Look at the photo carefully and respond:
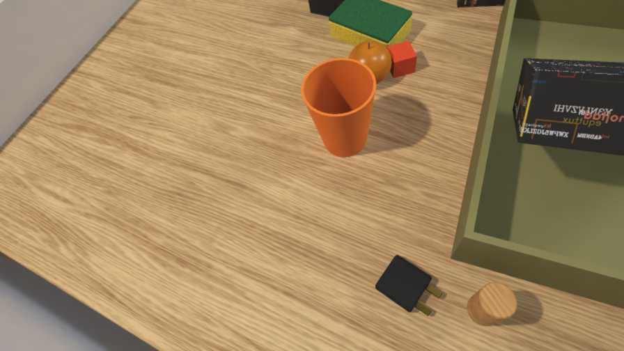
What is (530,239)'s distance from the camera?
41.5 centimetres

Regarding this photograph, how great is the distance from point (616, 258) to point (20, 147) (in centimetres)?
82.3

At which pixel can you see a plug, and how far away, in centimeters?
(406, 285), 39.9 centimeters

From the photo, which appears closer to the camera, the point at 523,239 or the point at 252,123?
the point at 523,239

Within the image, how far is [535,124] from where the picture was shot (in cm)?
33.8

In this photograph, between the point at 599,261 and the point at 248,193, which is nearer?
the point at 599,261

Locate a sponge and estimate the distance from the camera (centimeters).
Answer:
(370, 22), 56.1 centimeters

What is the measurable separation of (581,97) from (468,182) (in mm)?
147

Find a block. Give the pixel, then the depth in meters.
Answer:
(402, 59), 0.525 meters

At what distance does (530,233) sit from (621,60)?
0.957ft

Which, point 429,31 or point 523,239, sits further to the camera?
point 429,31

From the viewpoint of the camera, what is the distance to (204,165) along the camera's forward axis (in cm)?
53.2

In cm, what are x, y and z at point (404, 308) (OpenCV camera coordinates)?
(9.7, 13.9, 39.4)

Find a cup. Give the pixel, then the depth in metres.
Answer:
(338, 97), 0.489 metres

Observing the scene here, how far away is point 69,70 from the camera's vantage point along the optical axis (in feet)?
2.203

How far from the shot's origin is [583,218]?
41.7cm

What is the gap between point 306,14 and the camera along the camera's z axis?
2.127 ft

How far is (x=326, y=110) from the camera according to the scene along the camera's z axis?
49.8 cm

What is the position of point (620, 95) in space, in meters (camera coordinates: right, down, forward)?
(0.251, -0.065, 0.305)

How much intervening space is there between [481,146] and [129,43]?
0.621 meters

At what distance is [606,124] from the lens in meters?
0.316
